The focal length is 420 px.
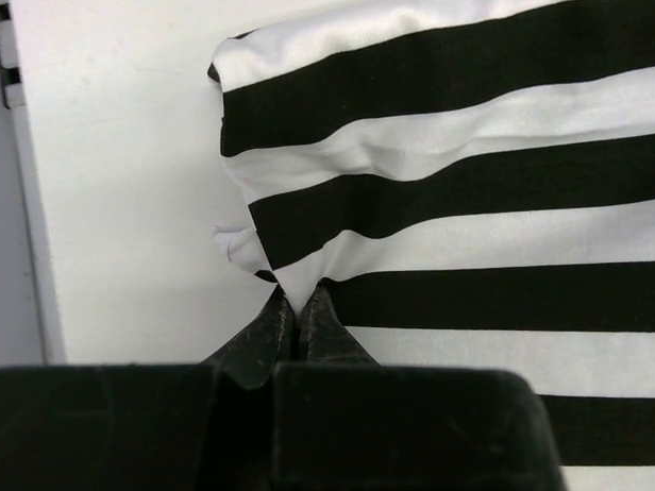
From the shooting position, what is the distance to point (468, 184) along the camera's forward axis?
0.467 ft

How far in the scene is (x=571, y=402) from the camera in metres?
0.141

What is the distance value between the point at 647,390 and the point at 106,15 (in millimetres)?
237

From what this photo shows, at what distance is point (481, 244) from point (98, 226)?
0.490 ft

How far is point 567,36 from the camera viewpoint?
13.3 centimetres

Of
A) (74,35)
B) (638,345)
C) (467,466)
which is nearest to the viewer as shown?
(467,466)

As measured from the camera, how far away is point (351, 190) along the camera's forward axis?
0.145m

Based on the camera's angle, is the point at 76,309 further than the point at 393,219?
Yes

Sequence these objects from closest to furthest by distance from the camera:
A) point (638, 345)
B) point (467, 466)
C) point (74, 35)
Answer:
1. point (467, 466)
2. point (638, 345)
3. point (74, 35)

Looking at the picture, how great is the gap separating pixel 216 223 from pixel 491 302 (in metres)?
0.104

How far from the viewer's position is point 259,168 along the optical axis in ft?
0.482

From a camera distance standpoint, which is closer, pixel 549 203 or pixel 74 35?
pixel 549 203

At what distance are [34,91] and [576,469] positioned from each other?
251 mm

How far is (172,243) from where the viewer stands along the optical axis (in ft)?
0.542

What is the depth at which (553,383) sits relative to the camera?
142mm

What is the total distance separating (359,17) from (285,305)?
97 mm

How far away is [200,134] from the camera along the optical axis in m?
0.159

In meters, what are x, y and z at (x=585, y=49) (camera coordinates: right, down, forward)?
(0.082, -0.062, 0.133)

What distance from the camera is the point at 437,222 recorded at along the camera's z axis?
0.145 metres

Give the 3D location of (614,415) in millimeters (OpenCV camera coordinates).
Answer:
(96, 57, 139)

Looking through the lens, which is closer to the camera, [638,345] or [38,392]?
[38,392]

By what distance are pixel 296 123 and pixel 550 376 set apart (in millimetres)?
122

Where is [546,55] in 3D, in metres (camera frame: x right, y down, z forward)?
(0.070, -0.061, 0.135)
